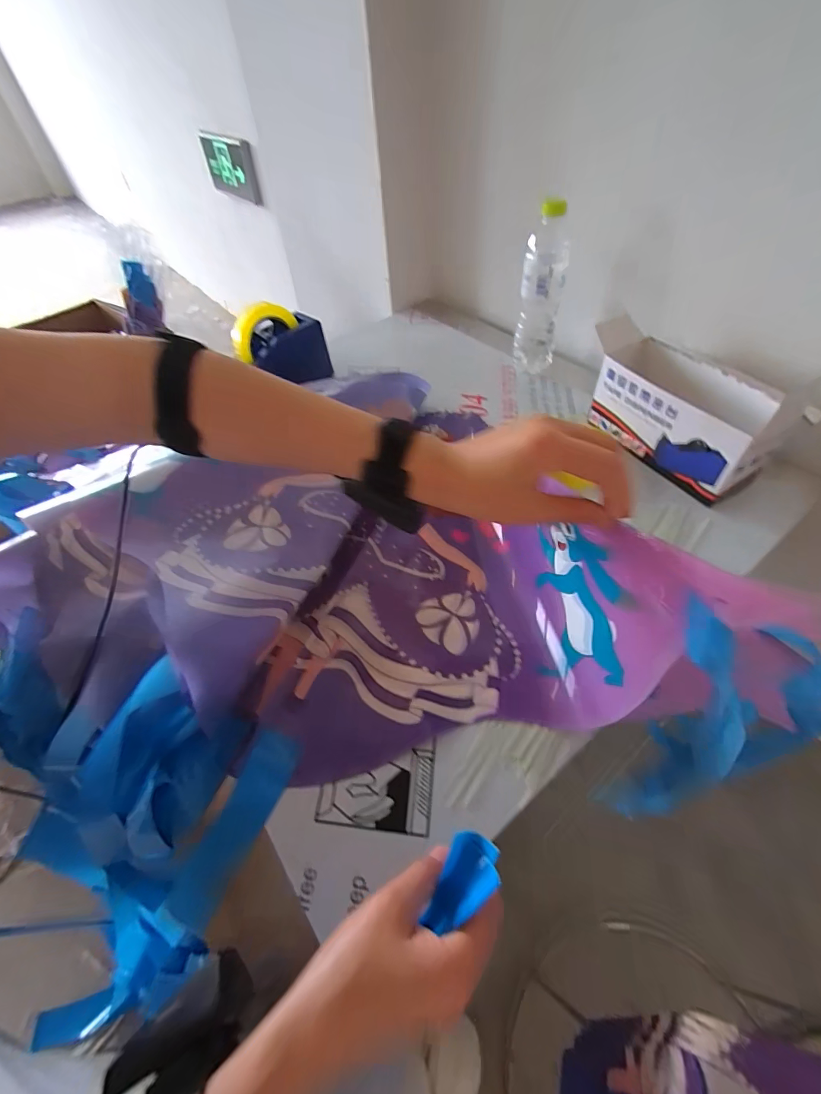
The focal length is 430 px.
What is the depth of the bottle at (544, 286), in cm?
64.2
